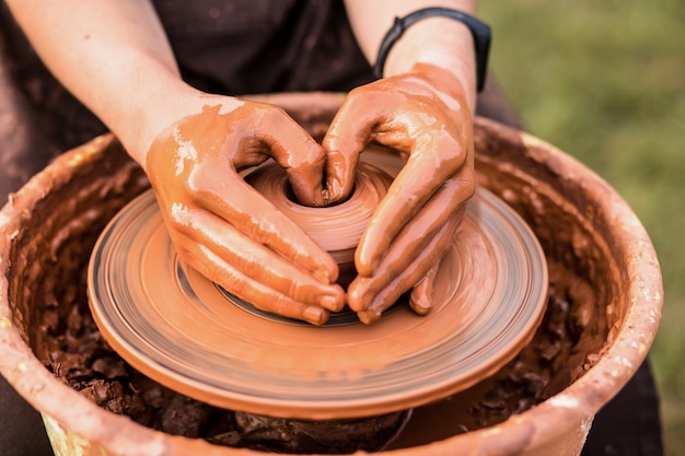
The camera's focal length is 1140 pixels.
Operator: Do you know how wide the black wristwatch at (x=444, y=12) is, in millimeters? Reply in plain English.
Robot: In reality, the black wristwatch at (x=444, y=12) is 63 mm wide.
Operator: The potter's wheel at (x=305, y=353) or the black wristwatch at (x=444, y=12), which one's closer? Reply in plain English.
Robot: In this photo, of the black wristwatch at (x=444, y=12) and the potter's wheel at (x=305, y=353), the one closer to the camera is the potter's wheel.
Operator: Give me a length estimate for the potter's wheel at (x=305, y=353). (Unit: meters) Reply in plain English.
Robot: Along its longest axis, the potter's wheel at (x=305, y=353) measures 0.240 m.
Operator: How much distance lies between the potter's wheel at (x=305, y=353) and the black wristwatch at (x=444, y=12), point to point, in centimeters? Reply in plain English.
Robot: The vector from the potter's wheel at (x=305, y=353) to the black wristwatch at (x=444, y=12) has a length of 29.5 cm.
